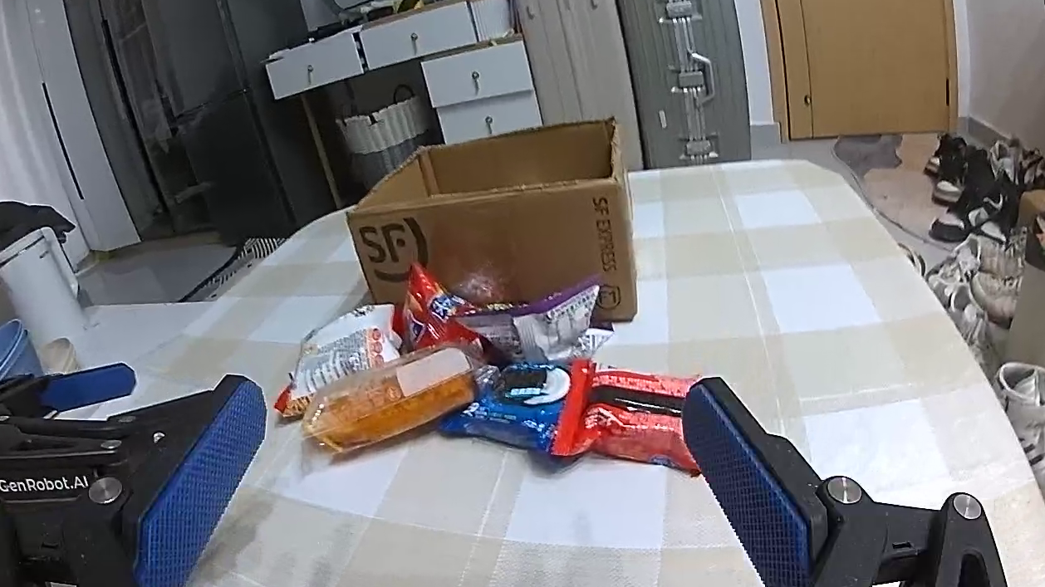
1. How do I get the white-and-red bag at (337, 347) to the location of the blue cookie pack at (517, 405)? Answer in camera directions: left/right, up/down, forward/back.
11.3cm to the right, then 1.3cm down, then 7.5cm back
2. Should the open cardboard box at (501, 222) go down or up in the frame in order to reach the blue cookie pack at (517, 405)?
down
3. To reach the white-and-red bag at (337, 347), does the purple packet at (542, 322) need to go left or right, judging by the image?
left
